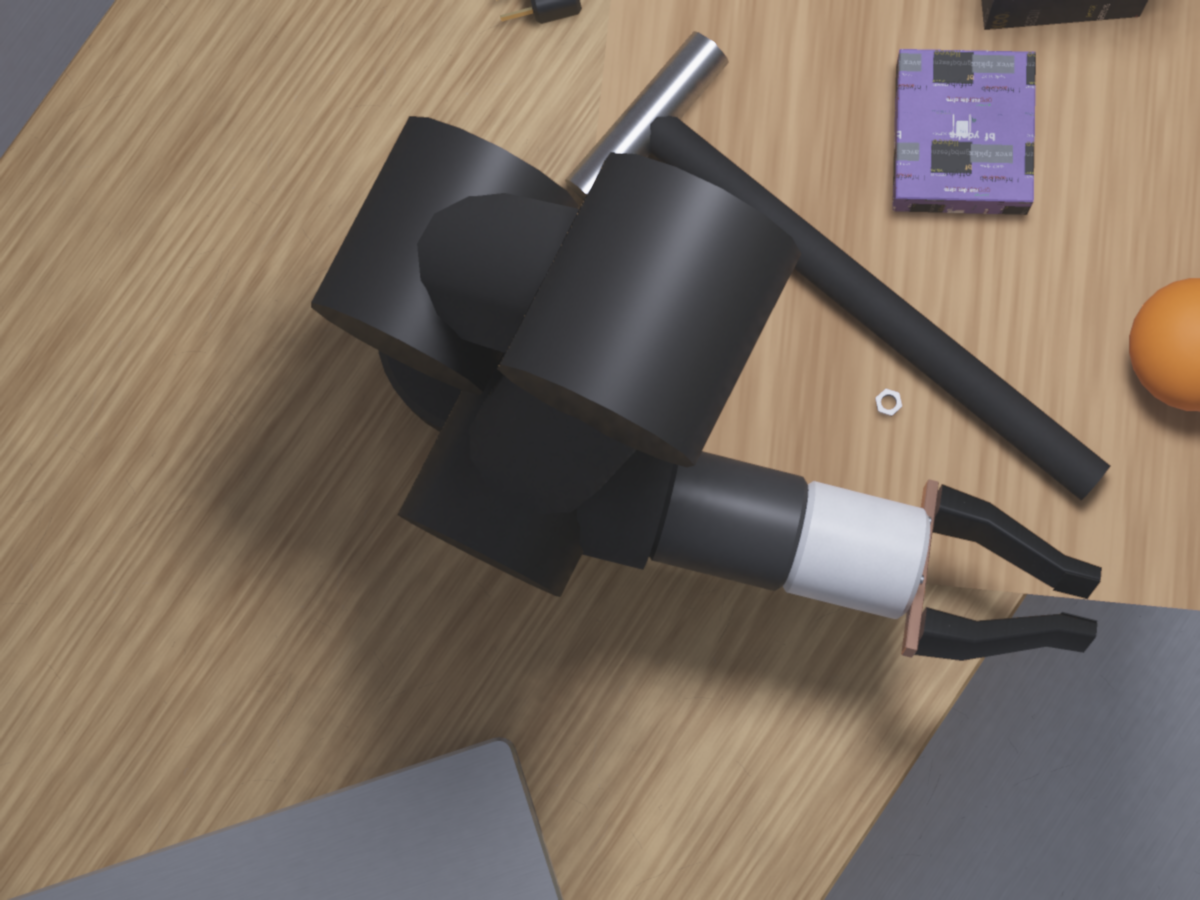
The distance from the nut @ (894, 396) to pixel (788, 562) is 0.169 m.
The nut @ (894, 396) is at a depth of 1.218 m.
Between pixel (1083, 602) and the hammer @ (835, 266), the one lying at greater depth is pixel (1083, 602).
The range from the camera to the box @ (964, 131) is 1.213 m.
In the real scene, the box @ (964, 131) and the hammer @ (835, 266) are separated by 0.102 m, point to point.
